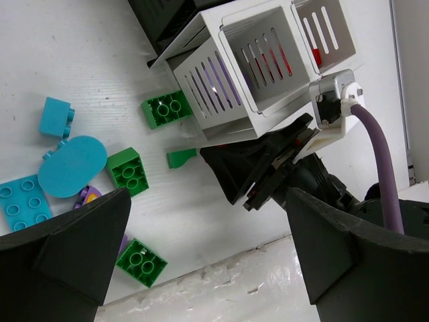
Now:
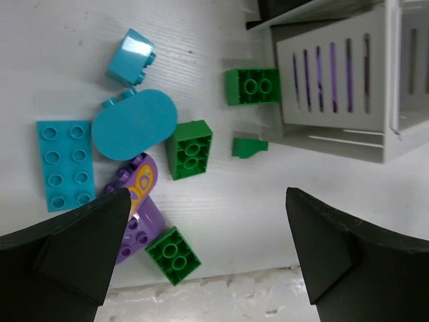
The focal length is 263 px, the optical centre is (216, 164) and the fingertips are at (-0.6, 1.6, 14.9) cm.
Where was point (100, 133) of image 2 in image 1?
[45, 181]
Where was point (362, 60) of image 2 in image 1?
[221, 69]
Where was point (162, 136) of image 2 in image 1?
[98, 169]
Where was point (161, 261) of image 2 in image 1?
[131, 270]
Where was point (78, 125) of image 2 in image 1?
[27, 179]
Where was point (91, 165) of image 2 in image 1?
[47, 207]
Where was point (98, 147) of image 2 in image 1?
[47, 191]
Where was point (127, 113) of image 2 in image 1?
[63, 159]
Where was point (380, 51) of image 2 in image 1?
[223, 62]
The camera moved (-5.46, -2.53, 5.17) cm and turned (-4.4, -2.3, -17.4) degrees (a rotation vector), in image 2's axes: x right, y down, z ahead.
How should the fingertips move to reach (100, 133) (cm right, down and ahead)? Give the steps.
In image 1: (45, 181)
Lens distortion: small
With the camera's turn undone = (45, 181) rotated by (4.4, 2.3, 17.4) degrees = (64, 112)
Parallax in x = 64 - 100 = -36 px
Pixels from centre = 64 - 216 = -152 px
Depth = (focal length × move right - pixels from centre × move ahead) / parallax = (263 × (-5.46) - (-152) × 5.17) / (-36) = (-1435.98 - (-785.84)) / (-36) = -650.14 / (-36) = 18.1 cm
Right of the camera = (x - centre x) × depth / focal length = (100 - 216) × 18.1 / 263 = -8.0 cm
Down from the camera = (y - centre y) × depth / focal length = (133 - 164) × 18.1 / 263 = -2.1 cm
Offset = (right, down, depth) - fingertips = (-8.0, -2.1, 18.1) - (-0.6, 1.6, 14.9) = (-7.4, -3.7, 3.2) cm
Between the fingers? no
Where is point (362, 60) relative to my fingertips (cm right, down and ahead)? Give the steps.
In image 1: (221, 69)
Lens distortion: small
With the camera's turn undone = (221, 69) rotated by (4.4, 2.3, 17.4) degrees = (264, 53)
Parallax in x = 264 - 362 = -98 px
Pixels from centre = 264 - 216 = 48 px
Depth = (focal length × move right - pixels from centre × move ahead) / parallax = (263 × (-5.46) - 48 × 5.17) / (-98) = (-1435.98 - 248.16) / (-98) = -1684.14 / (-98) = 17.2 cm
Right of the camera ≈ 9.7 cm
Down from the camera ≈ -6.9 cm
Offset = (right, down, depth) - fingertips = (9.7, -6.9, 17.2) - (-0.6, 1.6, 14.9) = (10.3, -8.5, 2.3) cm
Between the fingers? no
